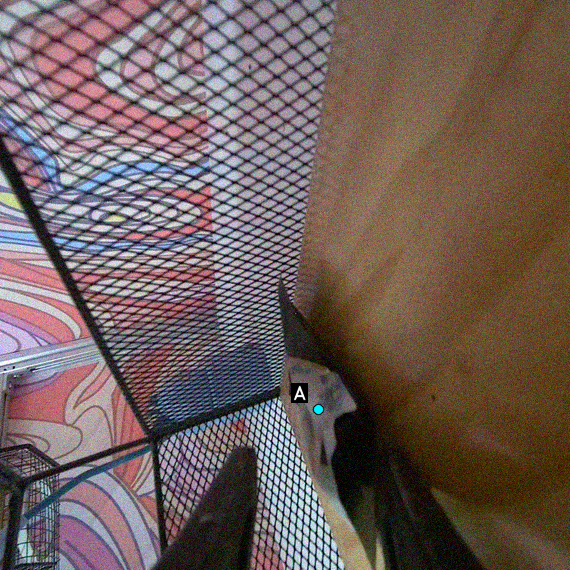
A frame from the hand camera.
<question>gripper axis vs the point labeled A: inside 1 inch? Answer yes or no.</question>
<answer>Yes</answer>
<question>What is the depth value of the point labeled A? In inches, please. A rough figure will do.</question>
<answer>Its depth is about 4 inches.</answer>
